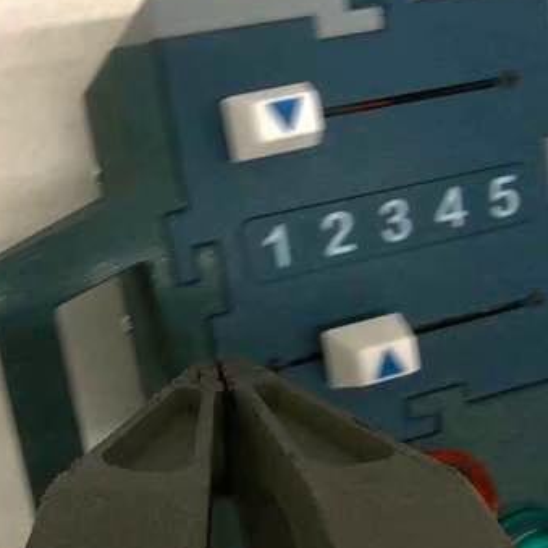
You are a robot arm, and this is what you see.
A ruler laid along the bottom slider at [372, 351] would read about 2cm.
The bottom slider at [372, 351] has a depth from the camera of 15cm.
